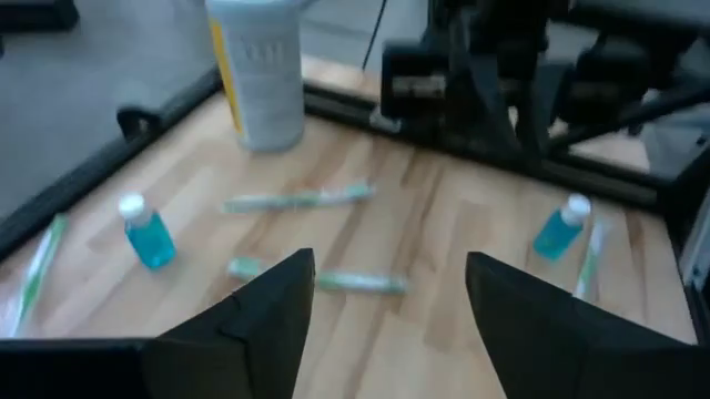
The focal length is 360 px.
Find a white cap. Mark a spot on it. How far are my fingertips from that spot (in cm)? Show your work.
Where the fingertips would meet: pixel (391, 266), depth ≈ 11.0 cm
White cap: pixel (578, 206), depth ≈ 37.8 cm
Ahead = object depth − fingertip depth = 37.8 − 11.0 = 26.8 cm
Right of the fingertips ≈ 22.4 cm
Down from the fingertips ≈ -1.5 cm
Distance = √(ahead² + right² + down²) = √(26.8² + 22.4² + (-1.5)²) = 35.0 cm
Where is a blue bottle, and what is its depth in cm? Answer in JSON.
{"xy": [146, 232], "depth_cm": 35.9}
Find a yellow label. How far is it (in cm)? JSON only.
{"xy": [217, 39], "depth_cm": 42.5}
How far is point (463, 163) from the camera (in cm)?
54.3
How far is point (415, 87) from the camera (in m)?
0.279
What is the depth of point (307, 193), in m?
0.486
